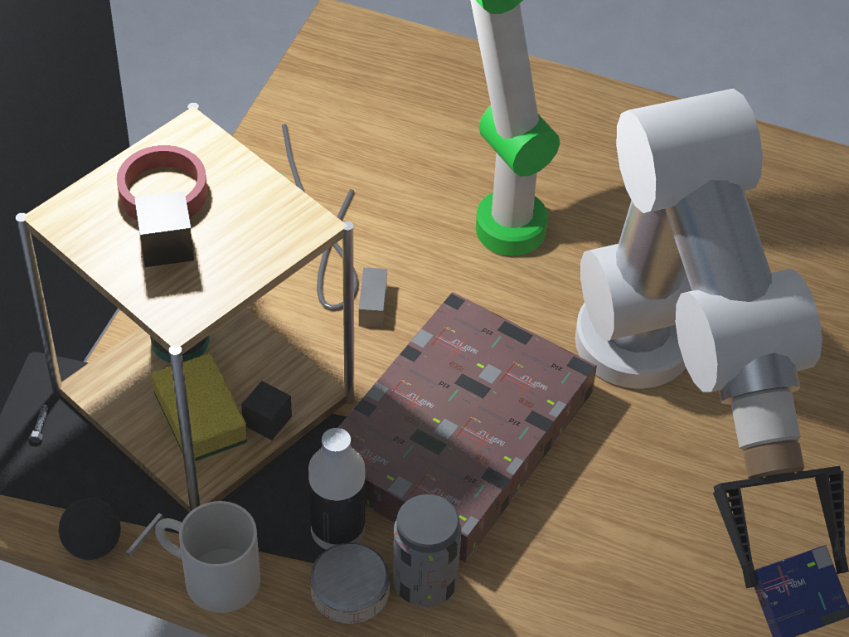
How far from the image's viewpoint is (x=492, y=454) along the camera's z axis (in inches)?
82.66

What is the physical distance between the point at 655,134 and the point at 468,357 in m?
0.410

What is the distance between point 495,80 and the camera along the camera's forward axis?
2.129 meters

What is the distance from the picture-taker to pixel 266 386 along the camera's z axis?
2.149 metres

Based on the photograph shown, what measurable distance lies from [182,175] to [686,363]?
0.572 metres

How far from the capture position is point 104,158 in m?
3.004

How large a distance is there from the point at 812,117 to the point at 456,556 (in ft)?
6.117

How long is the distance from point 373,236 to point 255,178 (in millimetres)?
382

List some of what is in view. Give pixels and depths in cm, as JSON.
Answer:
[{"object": "ball", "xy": [89, 528], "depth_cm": 201.6}, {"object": "mug", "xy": [216, 544], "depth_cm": 206.3}]

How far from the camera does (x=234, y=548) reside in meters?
2.069

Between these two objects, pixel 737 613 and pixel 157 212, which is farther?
pixel 737 613

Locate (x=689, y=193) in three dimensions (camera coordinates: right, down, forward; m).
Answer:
(0.270, -0.127, 1.924)

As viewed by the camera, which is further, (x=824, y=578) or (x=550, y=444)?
(x=550, y=444)

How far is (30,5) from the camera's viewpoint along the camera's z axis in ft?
8.548

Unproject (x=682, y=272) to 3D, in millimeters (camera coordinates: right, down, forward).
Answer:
(288, -51, 2108)

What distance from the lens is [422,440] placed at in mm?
2109

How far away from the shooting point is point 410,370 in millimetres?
2171

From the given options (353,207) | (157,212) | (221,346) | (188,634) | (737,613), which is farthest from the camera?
(188,634)
